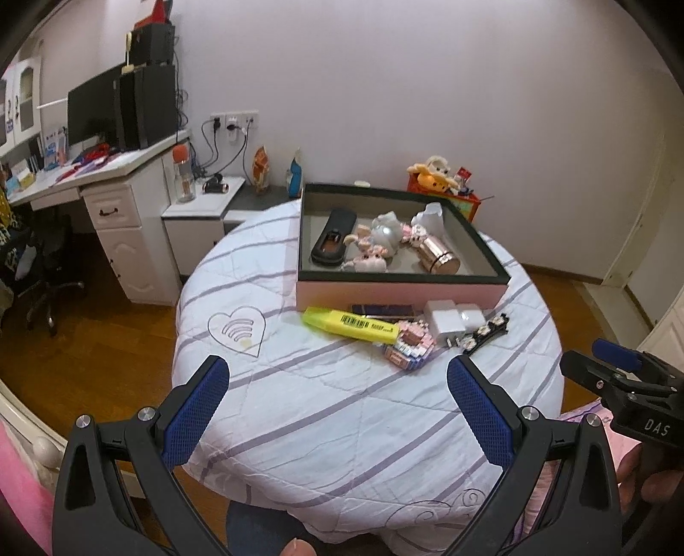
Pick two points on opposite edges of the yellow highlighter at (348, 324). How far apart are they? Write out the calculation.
Actual span ~ 10.3 cm
Edge pixels: (304, 313), (397, 336)
Span in pixels = sqrt((397 - 304)**2 + (336 - 313)**2) = 96 px
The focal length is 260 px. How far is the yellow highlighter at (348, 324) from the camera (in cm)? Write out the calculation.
Depth = focal length * actual span / span in pixels = 260 * 10.3 / 96 = 27.9 cm
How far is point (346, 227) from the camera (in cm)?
41.7
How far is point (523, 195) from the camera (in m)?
1.308
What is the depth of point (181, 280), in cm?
120.9
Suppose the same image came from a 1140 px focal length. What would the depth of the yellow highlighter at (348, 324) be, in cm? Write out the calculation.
Depth = focal length * actual span / span in pixels = 1140 * 10.3 / 96 = 122.3 cm
